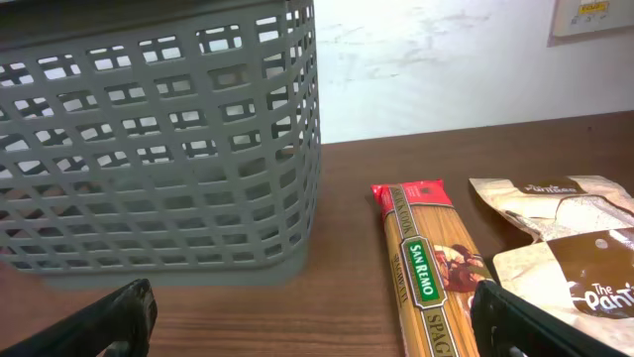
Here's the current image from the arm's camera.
**Question:** In the camera view, which way is the basket at 159,109 from the pasta at 439,271: left or right?
**Answer:** Left

**Question:** Vertically in the frame, which direction is the basket at 159,109 from the pasta at 439,271: down or up?
**Answer:** Up

**Question:** Does a forward translation of 20 centimeters carry the gripper's fingertips past the point level with the basket at 159,109? (Y/N)
**Answer:** Y

